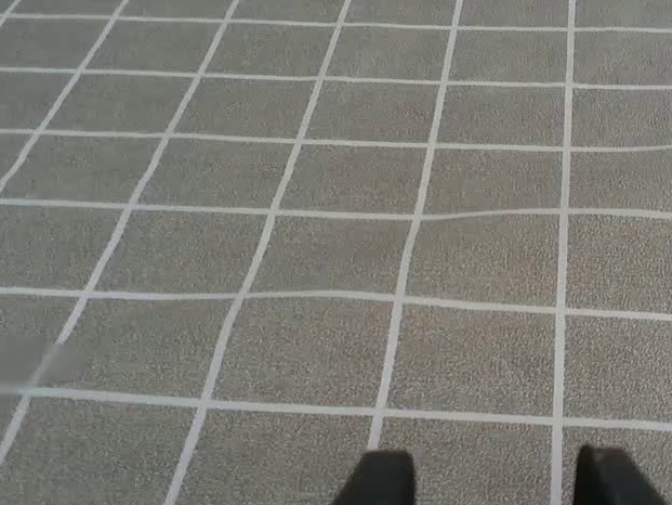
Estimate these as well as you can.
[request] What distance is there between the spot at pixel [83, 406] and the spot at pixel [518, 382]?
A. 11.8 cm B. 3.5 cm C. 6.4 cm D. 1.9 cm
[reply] A.
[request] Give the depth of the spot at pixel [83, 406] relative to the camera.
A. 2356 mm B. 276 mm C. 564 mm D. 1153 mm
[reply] B.
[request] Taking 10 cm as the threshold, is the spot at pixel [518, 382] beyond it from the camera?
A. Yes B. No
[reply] A.
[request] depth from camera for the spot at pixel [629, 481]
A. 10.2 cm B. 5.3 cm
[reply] A.
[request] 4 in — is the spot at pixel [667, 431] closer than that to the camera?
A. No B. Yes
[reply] A.
